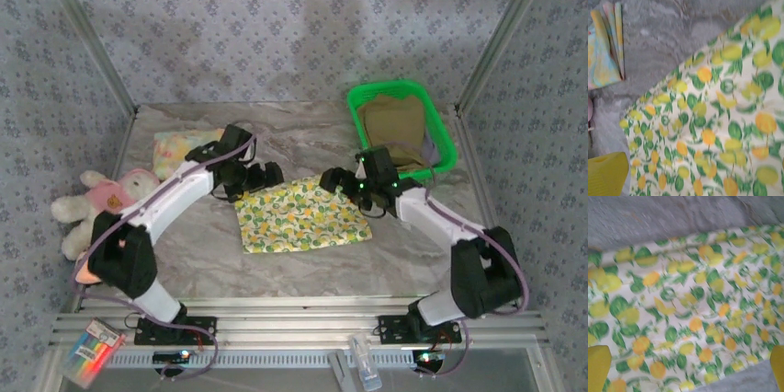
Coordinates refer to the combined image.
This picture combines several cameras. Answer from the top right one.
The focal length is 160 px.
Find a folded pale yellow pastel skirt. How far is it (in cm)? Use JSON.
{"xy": [599, 53], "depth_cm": 38.9}
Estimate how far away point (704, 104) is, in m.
0.22
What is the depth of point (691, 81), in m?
0.22
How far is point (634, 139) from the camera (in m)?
0.32
